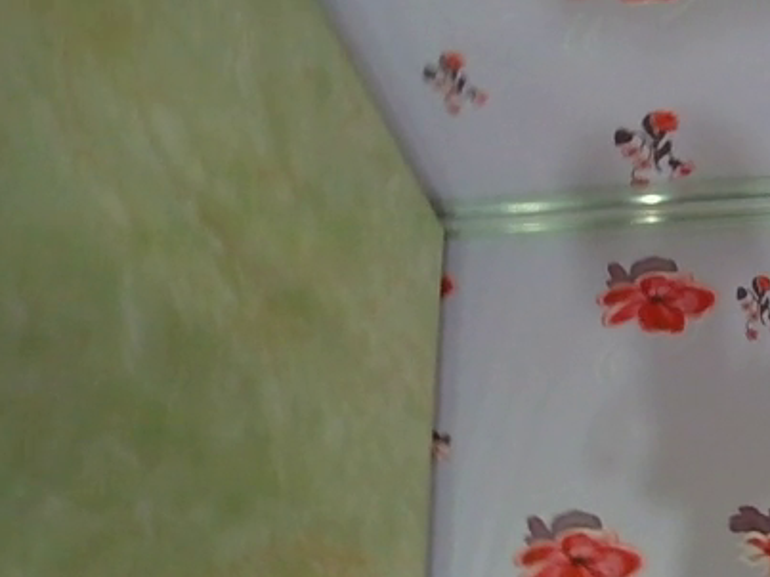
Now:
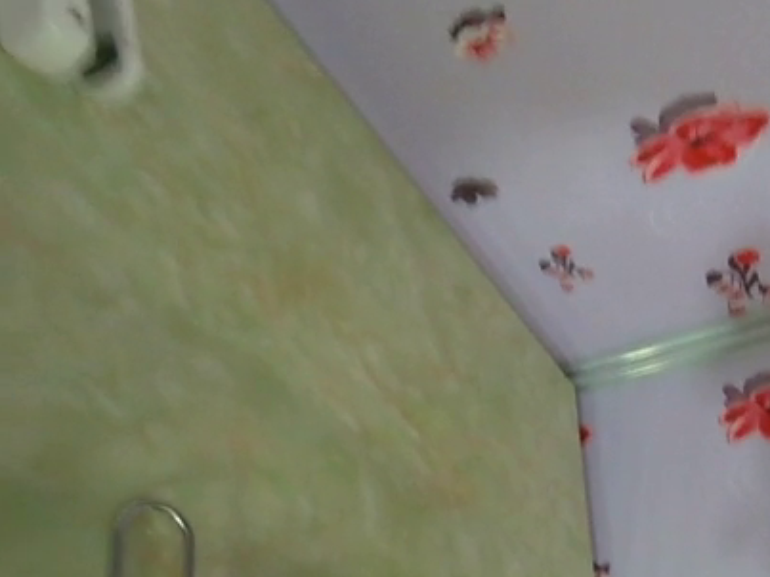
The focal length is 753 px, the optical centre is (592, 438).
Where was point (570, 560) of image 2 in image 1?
[405, 427]
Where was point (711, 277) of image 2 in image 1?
[620, 137]
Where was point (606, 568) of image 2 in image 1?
[447, 439]
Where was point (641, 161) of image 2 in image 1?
out of view
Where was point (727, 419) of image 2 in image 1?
[606, 300]
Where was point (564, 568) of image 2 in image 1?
[397, 435]
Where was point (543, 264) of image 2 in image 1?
[428, 71]
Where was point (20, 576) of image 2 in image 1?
out of view
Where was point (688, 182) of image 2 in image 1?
[618, 10]
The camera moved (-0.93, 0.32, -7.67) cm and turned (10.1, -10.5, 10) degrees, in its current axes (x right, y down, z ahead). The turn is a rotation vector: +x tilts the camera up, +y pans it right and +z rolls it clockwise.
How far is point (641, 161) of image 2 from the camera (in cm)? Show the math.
Match in image 1: out of view, so can't triangulate
Depth ≈ 64.6 cm
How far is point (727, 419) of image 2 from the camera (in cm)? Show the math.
Match in image 1: (606, 300)
Lens distortion: small
With the camera's turn undone = (606, 300) rotated by (-10.1, 10.5, -10) degrees = (731, 420)
Disparity in x = 731 - 727 = 4 px, too small to triangulate
Depth ≈ 85.6 cm
